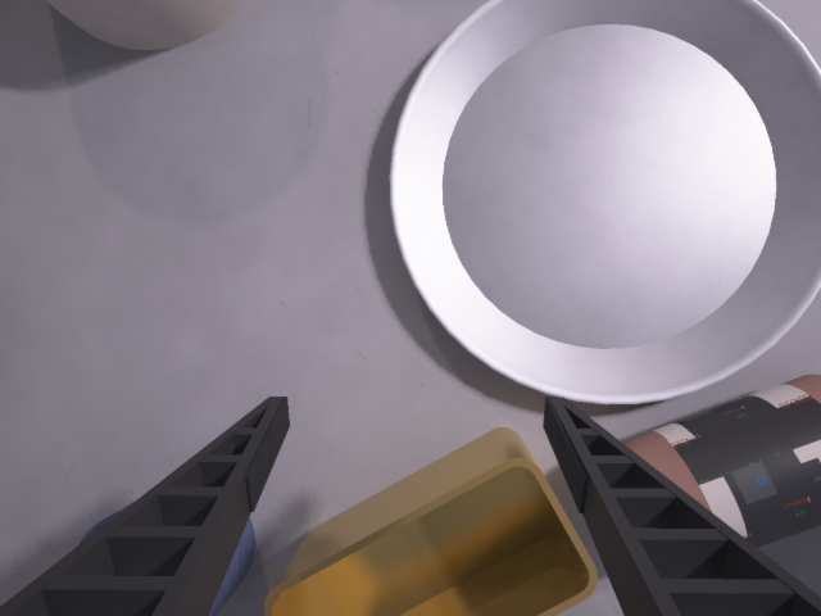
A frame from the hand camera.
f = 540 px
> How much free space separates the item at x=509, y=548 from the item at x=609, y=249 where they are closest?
About 20 mm.
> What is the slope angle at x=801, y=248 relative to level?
About 26 deg.
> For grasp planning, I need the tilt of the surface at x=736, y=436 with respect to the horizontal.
About 50 deg.
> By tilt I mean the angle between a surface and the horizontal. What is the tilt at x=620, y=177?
About 0 deg.
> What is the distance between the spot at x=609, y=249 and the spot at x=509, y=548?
About 134 mm.
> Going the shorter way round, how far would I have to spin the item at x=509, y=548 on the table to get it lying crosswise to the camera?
About 29 deg.
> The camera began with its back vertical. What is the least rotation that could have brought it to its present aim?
About 86 deg.
